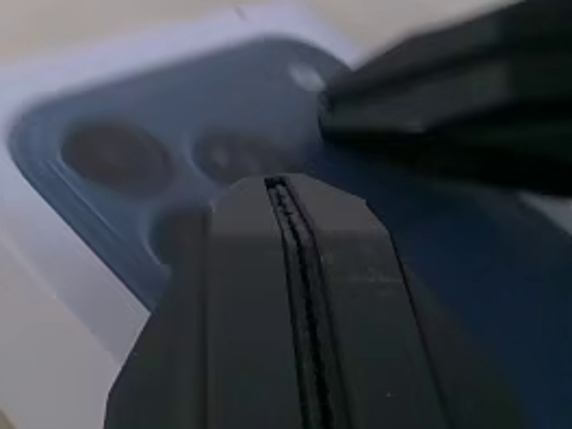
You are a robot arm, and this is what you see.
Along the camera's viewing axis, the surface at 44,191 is 0.115 meters out.
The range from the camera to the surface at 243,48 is 0.157 meters.
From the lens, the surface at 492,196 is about 0.152 meters away.
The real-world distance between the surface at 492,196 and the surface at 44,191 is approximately 0.078 meters.
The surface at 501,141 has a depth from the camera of 0.134 meters.
